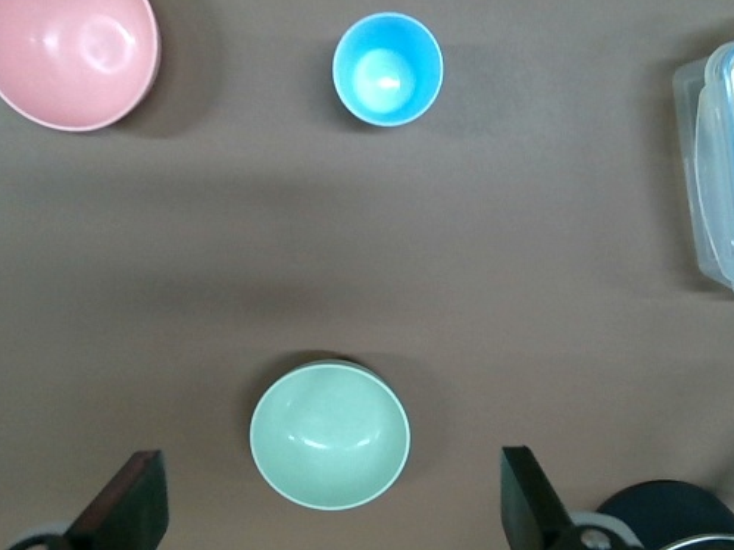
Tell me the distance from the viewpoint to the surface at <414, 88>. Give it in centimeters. The surface at <414, 88> sits about 45.8cm away.
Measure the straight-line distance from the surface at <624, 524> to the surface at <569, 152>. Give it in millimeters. Around 342mm, point to point.
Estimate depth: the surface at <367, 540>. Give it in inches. The camera is 22.5in from the surface at <367, 540>.
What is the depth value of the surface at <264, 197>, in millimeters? About 490mm.
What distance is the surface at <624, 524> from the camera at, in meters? The depth is 0.525m.
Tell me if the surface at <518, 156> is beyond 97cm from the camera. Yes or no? no
